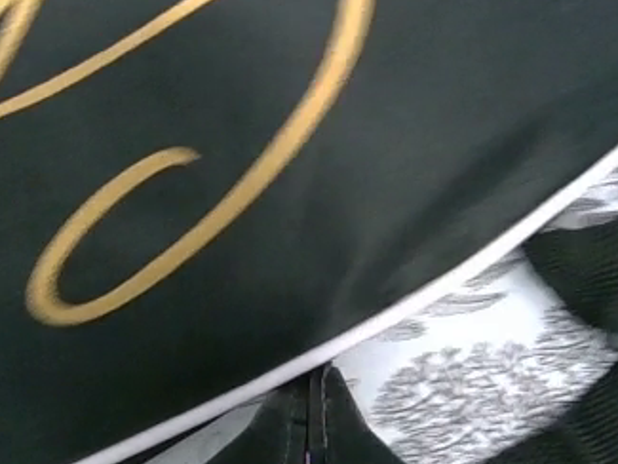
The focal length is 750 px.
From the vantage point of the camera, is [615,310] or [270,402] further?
[615,310]

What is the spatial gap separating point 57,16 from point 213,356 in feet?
0.224

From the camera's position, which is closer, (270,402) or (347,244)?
(270,402)

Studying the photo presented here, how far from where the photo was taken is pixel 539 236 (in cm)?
15.1

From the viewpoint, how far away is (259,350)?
0.147 m

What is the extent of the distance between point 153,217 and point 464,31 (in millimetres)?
66

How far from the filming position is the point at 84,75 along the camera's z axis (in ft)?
0.443

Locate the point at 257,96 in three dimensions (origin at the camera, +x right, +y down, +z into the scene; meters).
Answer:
(-0.009, -0.024, 0.137)

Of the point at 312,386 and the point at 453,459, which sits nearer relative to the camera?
the point at 312,386

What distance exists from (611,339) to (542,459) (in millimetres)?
30

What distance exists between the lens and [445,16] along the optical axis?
0.449 ft

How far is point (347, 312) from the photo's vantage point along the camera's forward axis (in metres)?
0.145

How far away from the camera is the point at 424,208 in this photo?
0.142m

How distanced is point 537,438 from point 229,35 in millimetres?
105

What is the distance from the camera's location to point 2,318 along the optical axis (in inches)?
5.54

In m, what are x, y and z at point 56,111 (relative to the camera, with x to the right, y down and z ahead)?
(-0.045, -0.021, 0.136)

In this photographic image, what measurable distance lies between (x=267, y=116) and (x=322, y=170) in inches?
0.55

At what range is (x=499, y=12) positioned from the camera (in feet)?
0.449

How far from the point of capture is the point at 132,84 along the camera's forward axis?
0.136 meters

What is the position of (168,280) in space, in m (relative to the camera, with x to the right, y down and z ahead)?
(-0.027, 0.009, 0.142)
